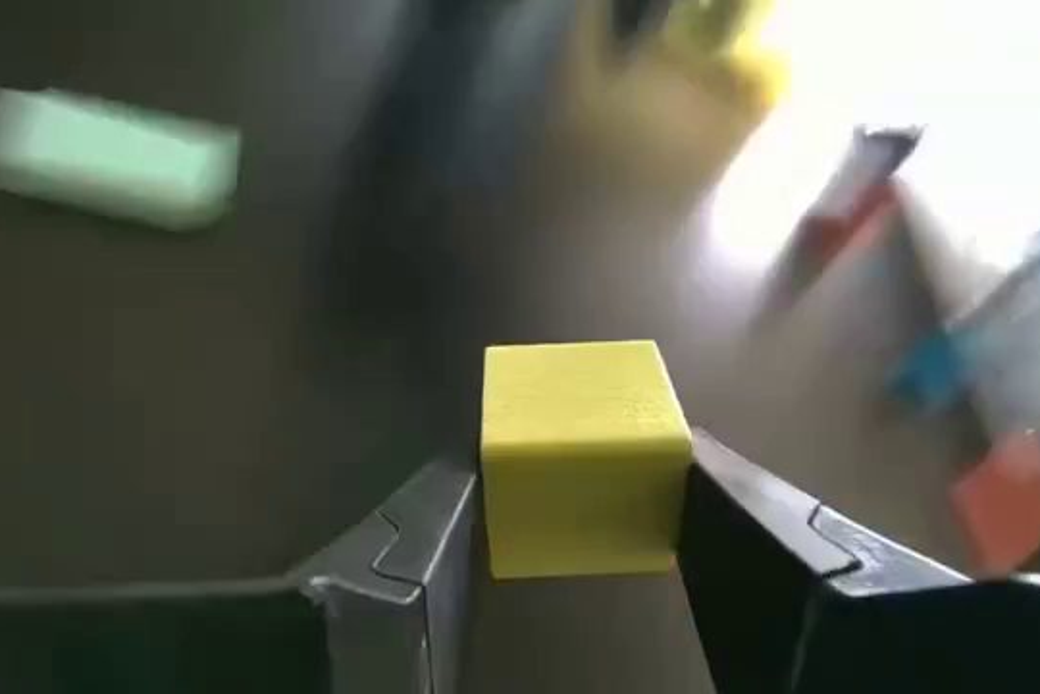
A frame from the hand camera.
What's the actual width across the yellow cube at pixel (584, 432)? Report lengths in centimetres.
About 3.0 cm.
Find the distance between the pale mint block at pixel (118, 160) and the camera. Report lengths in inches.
About 8.0 in.
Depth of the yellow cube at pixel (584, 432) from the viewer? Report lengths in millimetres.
About 92 mm.
